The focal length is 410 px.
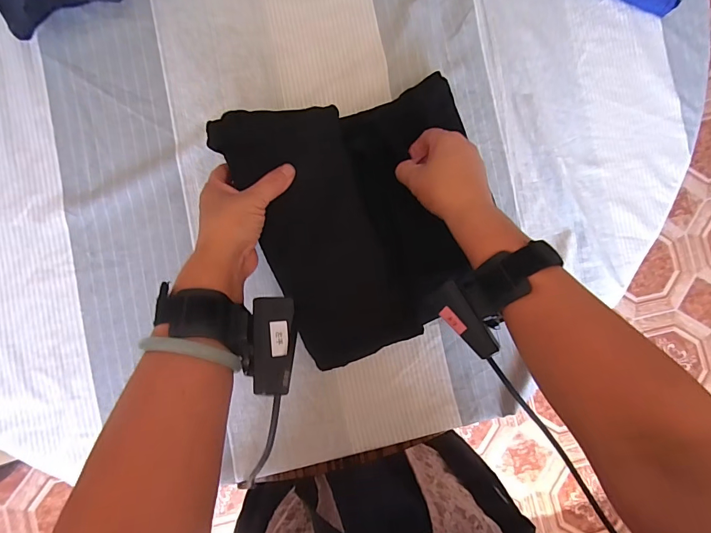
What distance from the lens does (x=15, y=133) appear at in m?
0.399

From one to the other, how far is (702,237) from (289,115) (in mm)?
1504

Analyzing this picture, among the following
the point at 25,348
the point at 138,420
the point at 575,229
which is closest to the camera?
the point at 138,420

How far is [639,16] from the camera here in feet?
1.605

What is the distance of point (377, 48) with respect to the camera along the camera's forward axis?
441 millimetres

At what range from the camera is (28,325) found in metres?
0.388

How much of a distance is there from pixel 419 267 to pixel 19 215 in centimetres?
39.2

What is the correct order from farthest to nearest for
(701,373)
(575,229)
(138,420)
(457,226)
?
(701,373) → (575,229) → (457,226) → (138,420)

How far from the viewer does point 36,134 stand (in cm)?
40.1

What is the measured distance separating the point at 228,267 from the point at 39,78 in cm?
30.8

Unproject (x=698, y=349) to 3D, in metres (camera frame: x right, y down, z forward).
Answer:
(1.039, 0.252, 1.250)

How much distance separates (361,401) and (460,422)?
0.105 meters

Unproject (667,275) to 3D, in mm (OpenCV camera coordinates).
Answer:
(980, 27, 1295)

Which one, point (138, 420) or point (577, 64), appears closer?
point (138, 420)

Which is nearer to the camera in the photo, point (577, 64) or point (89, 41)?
point (89, 41)

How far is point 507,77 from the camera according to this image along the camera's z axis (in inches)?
17.94

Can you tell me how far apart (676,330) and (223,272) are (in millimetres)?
1457

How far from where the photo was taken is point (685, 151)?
48.5 cm

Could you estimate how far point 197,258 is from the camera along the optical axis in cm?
30.1

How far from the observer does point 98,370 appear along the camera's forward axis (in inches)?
15.43

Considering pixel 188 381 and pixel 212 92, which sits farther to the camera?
pixel 212 92

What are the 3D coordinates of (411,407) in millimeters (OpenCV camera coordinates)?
(58, 147, 425)

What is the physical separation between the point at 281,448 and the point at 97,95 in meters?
0.401
